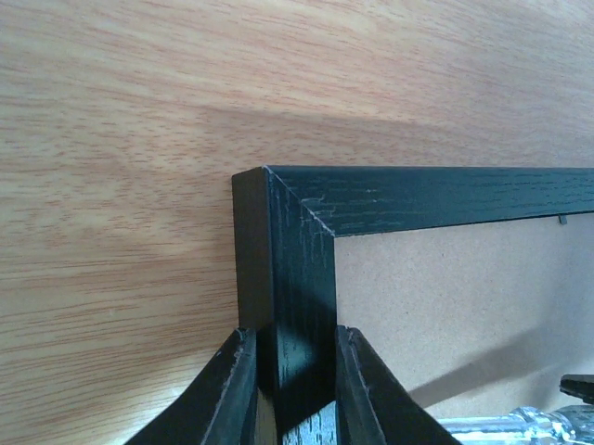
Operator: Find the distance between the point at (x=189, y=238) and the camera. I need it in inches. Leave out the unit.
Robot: 4
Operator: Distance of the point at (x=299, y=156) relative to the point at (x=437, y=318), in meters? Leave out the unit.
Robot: 0.09
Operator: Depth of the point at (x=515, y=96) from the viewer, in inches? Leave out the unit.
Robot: 7
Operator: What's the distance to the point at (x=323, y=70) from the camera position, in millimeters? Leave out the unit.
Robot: 120
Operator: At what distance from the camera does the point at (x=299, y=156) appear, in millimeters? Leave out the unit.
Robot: 116
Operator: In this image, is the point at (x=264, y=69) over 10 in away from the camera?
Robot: no
